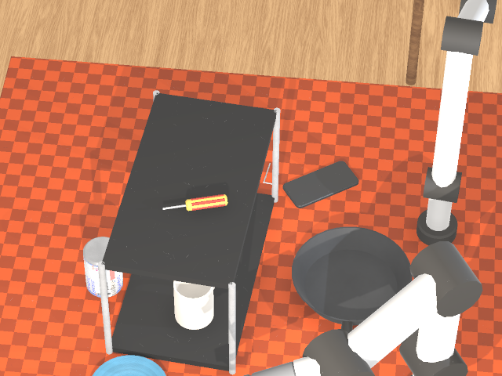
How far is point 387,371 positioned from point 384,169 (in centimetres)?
52.2

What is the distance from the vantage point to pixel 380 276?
11.861 ft

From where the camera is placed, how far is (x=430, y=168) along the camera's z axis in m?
3.573

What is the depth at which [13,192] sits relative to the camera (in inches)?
148.14

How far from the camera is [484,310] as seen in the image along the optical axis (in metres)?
3.566

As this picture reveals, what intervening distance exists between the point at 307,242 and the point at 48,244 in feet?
1.737

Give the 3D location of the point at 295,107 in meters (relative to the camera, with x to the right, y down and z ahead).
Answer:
(0.097, -0.176, 3.927)

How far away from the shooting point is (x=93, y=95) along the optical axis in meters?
3.947

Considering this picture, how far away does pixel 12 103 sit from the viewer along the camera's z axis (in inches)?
154.79

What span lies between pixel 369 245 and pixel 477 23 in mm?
599

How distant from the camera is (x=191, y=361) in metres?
3.467

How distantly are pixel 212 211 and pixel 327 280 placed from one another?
35.6cm

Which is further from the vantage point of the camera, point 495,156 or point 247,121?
point 495,156

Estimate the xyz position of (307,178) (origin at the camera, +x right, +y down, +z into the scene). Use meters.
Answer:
(0.118, -0.021, 3.782)

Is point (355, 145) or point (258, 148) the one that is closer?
point (258, 148)

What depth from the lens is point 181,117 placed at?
11.588 feet

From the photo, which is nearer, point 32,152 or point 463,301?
point 463,301
